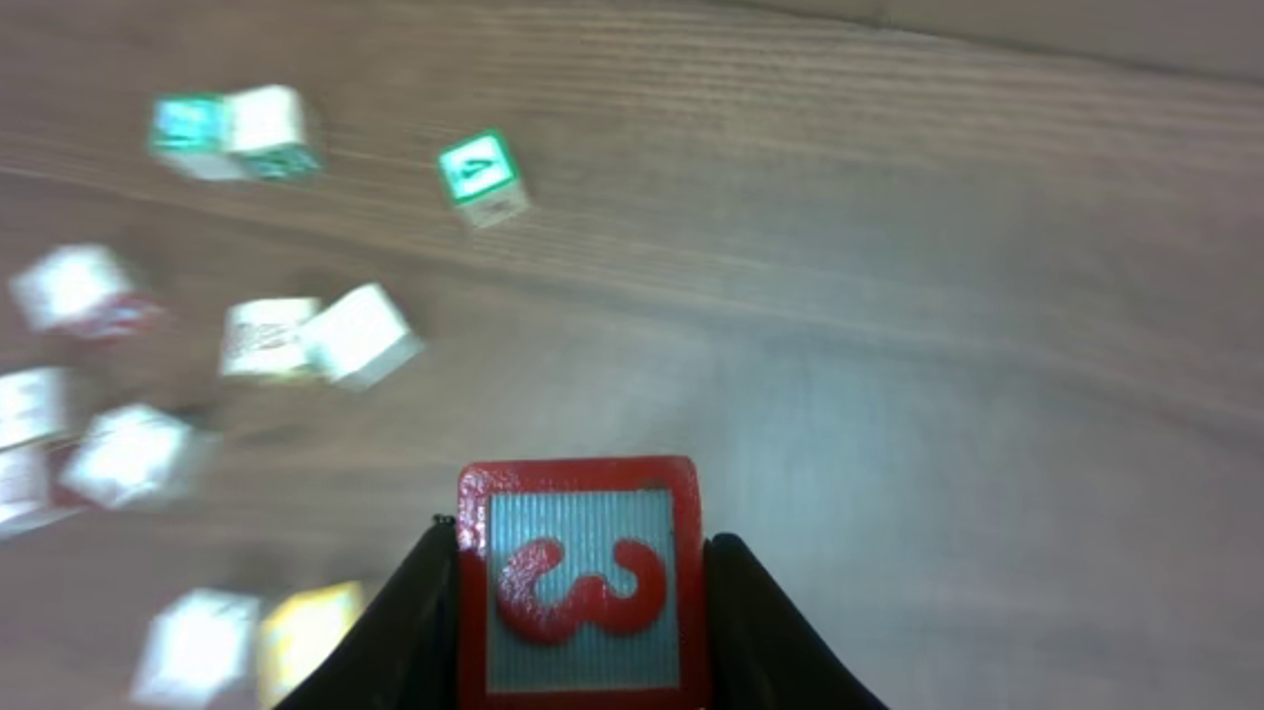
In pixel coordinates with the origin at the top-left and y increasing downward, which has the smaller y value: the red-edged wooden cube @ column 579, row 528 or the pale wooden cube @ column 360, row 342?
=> The pale wooden cube
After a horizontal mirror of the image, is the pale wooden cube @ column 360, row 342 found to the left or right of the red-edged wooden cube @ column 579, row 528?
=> Right
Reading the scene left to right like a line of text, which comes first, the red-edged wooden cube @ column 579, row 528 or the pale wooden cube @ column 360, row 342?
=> The pale wooden cube
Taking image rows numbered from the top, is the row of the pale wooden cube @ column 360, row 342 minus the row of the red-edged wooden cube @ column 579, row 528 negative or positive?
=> Negative
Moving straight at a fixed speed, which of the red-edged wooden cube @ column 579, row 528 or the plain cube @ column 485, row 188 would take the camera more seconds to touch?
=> The plain cube
